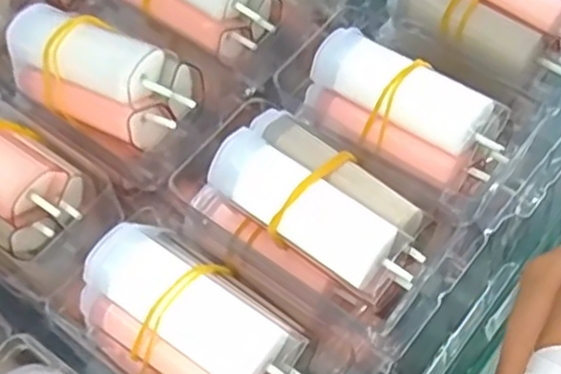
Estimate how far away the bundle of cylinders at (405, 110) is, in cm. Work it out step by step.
Edge pixels: (316, 50), (499, 153)
Actual size ≈ 6.9 cm
Size in the image = √((499 − 316)² + (153 − 50)²) = 210 px
Focal length ≈ 690 px
Depth = focal length × actual size ÷ size in the image = 690 × 6.9 ÷ 210 = 22.7 cm
